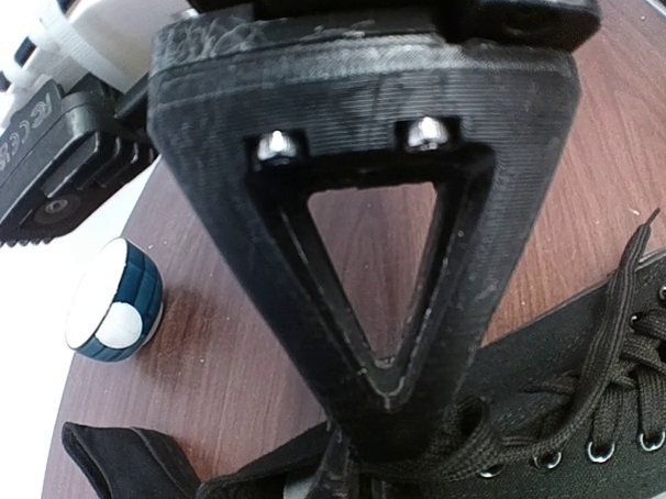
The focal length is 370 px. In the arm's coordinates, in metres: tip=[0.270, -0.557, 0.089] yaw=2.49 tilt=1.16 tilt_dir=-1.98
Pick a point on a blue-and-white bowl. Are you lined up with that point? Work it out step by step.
Blue-and-white bowl: at (115, 312)
Going straight down, the gripper lands at: (442, 457)
Error right in the picture ≈ -0.221 m
Error up in the picture ≈ 0.090 m
Picture right, in the arm's axes = (cos(yaw), sin(yaw)) = (cos(2.49), sin(2.49)) = (-0.795, 0.606)
Picture up, in the arm's axes = (-sin(yaw), cos(yaw)) = (-0.606, -0.795)
Move = error right · picture right + error up · picture up = -0.221 · (-0.795, 0.606) + 0.090 · (-0.606, -0.795) = (0.121, -0.205) m
Target = tip + move = (0.270, -0.557) + (0.121, -0.205) = (0.391, -0.762) m
Distance to move = √(0.121² + (-0.205)²) = 0.238 m
Lined up (within 0.02 m)? 0.238 ≥ 0.02, so no
